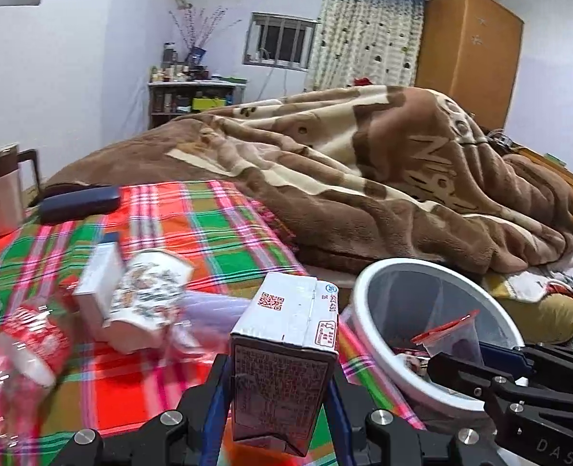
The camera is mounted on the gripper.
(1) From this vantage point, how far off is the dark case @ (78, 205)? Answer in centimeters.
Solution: 37.2 centimeters.
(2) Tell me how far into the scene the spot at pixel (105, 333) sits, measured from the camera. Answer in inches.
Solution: 7.4 inches.
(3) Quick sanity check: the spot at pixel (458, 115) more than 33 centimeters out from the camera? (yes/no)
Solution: Yes.
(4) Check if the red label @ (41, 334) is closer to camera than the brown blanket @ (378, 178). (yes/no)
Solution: Yes.
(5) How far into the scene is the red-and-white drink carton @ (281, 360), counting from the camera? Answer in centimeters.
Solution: 8.9 centimeters.
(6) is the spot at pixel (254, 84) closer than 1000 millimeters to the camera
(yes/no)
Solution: No.
